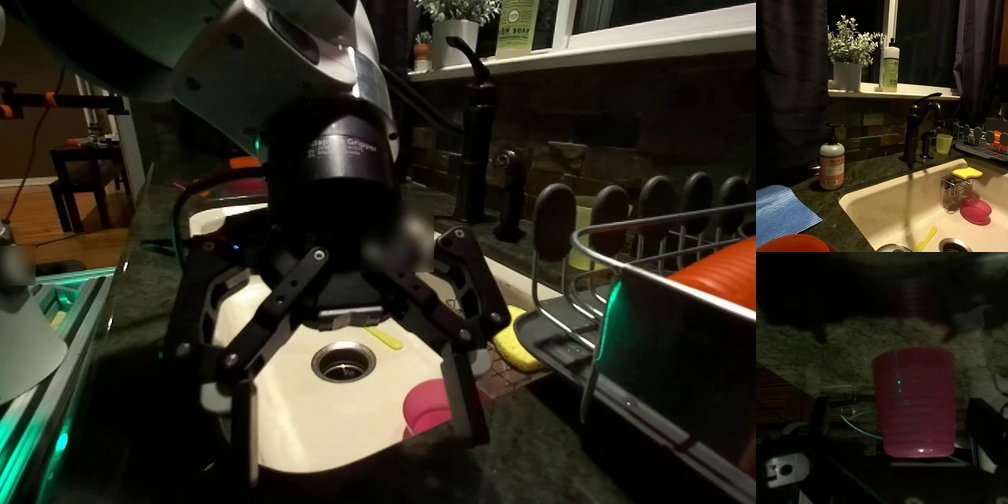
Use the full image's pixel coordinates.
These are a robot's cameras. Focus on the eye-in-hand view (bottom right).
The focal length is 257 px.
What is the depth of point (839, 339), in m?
0.200
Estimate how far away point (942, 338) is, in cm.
19.8
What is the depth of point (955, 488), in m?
0.084
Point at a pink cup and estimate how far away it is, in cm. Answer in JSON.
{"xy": [915, 402], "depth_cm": 20.2}
